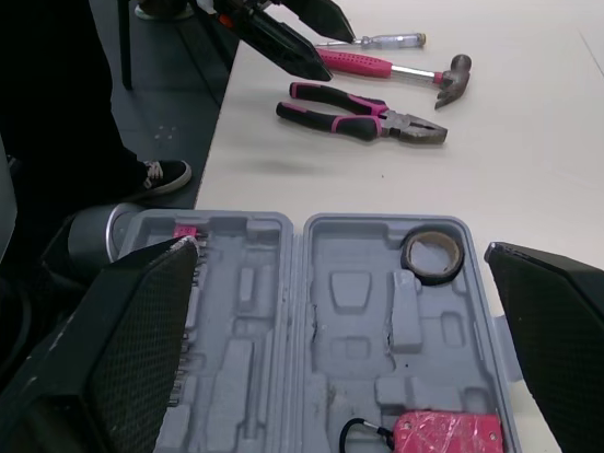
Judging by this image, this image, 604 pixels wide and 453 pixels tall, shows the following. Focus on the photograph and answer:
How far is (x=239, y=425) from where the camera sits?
0.776ft

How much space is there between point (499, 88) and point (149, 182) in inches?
37.69

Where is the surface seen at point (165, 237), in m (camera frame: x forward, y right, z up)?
(0.321, -0.101, -0.009)

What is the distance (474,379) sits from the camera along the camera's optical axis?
25.4 centimetres

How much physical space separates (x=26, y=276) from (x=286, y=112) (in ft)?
0.82

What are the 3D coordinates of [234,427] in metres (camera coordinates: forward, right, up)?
(0.235, -0.037, -0.110)

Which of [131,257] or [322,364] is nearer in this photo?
[131,257]

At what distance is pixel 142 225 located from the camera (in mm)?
318

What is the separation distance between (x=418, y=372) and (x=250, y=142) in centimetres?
23.9

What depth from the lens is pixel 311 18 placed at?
0.38 m

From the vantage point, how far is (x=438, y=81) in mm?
412

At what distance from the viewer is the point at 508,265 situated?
9.2 centimetres

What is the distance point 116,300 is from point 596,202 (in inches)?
15.16

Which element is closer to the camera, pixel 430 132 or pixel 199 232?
pixel 199 232

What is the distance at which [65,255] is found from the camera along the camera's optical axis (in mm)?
382

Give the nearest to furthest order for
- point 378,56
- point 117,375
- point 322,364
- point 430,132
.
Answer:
point 117,375, point 322,364, point 430,132, point 378,56

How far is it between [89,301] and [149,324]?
0.035 feet

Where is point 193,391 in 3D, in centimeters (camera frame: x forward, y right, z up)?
(25.3, -6.4, -9.7)

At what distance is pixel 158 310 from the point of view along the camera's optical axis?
0.252ft

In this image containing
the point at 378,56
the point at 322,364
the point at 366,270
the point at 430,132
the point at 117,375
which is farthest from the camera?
the point at 378,56

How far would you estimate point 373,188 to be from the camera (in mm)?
351

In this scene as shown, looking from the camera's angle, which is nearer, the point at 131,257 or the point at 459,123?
the point at 131,257

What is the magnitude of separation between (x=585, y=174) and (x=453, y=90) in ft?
0.45
